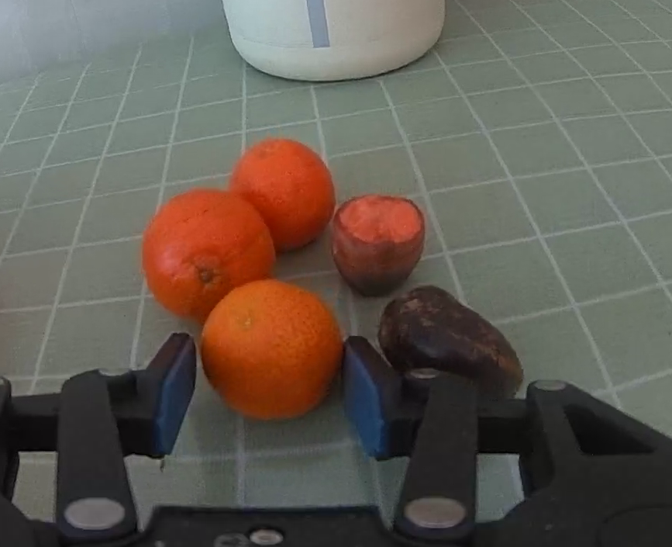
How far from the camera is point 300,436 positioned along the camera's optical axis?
0.156 metres

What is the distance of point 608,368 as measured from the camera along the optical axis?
15.9 centimetres

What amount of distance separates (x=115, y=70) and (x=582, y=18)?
11.93 inches

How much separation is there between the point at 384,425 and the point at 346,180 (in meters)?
0.150

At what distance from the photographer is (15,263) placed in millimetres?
217

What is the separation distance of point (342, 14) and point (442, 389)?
0.218 metres

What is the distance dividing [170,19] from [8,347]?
278 millimetres

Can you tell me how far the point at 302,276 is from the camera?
198 millimetres

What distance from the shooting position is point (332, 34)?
0.866 feet

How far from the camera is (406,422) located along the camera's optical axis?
96 mm

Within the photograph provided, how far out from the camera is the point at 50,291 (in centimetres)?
20.4

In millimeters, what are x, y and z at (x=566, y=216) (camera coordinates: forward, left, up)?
(204, -87, 20)

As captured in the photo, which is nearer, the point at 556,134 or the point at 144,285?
the point at 144,285

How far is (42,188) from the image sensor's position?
25.2 cm

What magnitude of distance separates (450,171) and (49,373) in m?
0.170

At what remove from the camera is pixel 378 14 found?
262mm

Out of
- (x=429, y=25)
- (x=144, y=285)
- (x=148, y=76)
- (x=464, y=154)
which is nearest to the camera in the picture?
(x=144, y=285)

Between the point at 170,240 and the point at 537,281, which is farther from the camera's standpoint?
the point at 537,281

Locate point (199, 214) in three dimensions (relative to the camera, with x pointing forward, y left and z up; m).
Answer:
(0.164, 0.039, 0.017)

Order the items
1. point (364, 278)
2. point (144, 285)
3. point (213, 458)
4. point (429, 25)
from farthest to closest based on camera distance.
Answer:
point (429, 25), point (144, 285), point (364, 278), point (213, 458)

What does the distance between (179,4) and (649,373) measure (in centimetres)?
36.3

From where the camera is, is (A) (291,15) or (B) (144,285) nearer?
(B) (144,285)

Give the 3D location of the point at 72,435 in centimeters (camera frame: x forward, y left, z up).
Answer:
(7.2, 3.6, -2.3)
